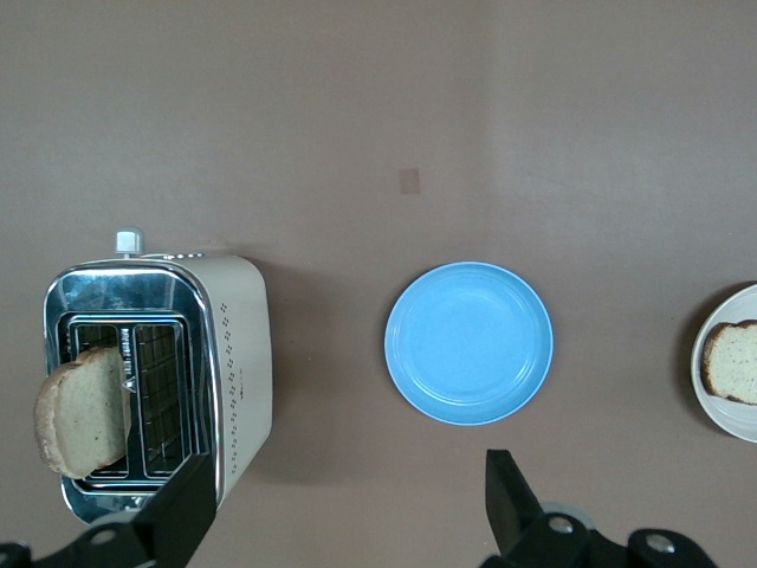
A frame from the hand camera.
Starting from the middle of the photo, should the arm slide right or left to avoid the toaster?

right

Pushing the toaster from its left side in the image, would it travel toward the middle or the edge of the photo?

the middle

